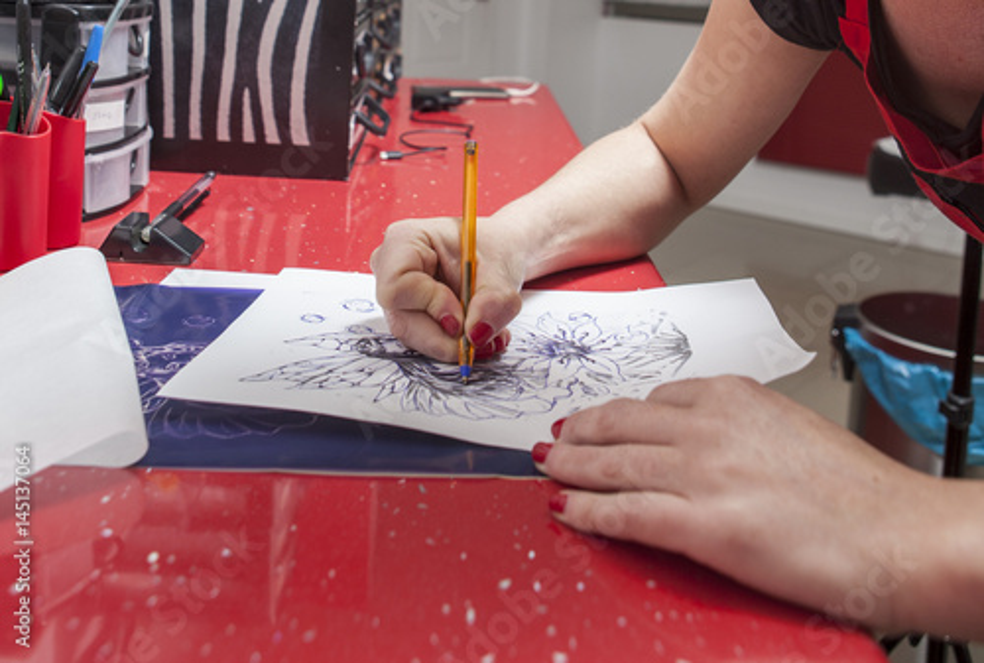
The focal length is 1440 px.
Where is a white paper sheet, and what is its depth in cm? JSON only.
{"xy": [502, 394], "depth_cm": 70.8}
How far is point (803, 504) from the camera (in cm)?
57.3
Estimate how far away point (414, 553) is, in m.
0.587
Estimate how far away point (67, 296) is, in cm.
72.8
